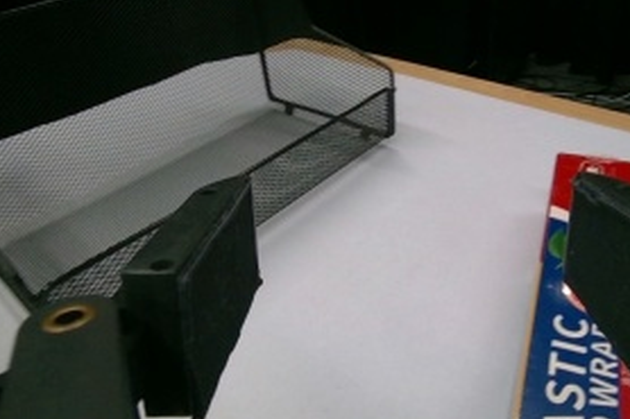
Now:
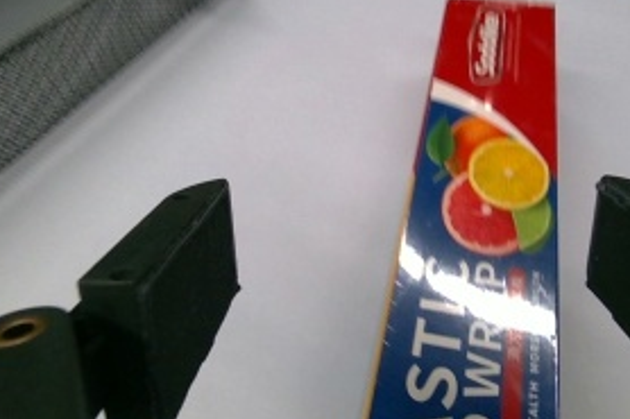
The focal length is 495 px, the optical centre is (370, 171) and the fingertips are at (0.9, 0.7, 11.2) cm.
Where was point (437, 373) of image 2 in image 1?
[569, 387]
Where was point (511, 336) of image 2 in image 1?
[623, 370]
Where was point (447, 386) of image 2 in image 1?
[577, 396]
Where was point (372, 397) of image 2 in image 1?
[521, 398]
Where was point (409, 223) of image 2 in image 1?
[539, 293]
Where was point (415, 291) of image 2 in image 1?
[548, 335]
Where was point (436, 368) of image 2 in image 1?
[567, 384]
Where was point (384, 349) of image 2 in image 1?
[527, 368]
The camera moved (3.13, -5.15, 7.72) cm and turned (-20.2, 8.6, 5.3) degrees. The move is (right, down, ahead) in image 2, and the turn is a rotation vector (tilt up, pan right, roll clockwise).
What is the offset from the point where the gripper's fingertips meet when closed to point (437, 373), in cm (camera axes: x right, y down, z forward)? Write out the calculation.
Match in image 1: (569, 387)
Lens distortion: small
Without the rotation = (569, 387) rotated by (20.2, -8.6, -5.3) degrees = (484, 182)
Shift in y = 182 - 373 = -191 px
Pixels from centre = 182 - 171 = 11 px
Depth = (focal length * move down - pixels from centre * move ahead) / shift = (495 * (-5.15) - 11 * 7.72) / (-191) = (-2549.25 - 84.92) / (-191) = -2634.17 / (-191) = 13.8 cm
Right of the camera = (x - centre x) * depth / focal length = (437 - 370) * 13.8 / 495 = 1.9 cm
Down from the camera = (y - centre y) * depth / focal length = (373 - 171) * 13.8 / 495 = 5.6 cm
Offset = (right, down, depth) - fingertips = (1.9, 5.6, 13.8) - (0.9, 0.7, 11.2) = (1.0, 4.9, 2.6) cm
Between the fingers? no
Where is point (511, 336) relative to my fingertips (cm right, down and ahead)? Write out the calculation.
Match in image 1: (623, 370)
Lens distortion: small
Without the rotation = (623, 370) rotated by (20.2, -8.6, -5.3) degrees = (530, 162)
Shift in y = 162 - 336 = -174 px
Pixels from centre = 162 - 171 = -9 px
Depth = (focal length * move down - pixels from centre * move ahead) / shift = (495 * (-5.15) - (-9) * 7.72) / (-174) = (-2549.25 - (-69.48)) / (-174) = -2479.77 / (-174) = 14.3 cm
Right of the camera = (x - centre x) * depth / focal length = (511 - 370) * 14.3 / 495 = 4.1 cm
Down from the camera = (y - centre y) * depth / focal length = (336 - 171) * 14.3 / 495 = 4.8 cm
Offset = (right, down, depth) - fingertips = (4.1, 4.8, 14.3) - (0.9, 0.7, 11.2) = (3.2, 4.1, 3.1) cm
Between the fingers? no
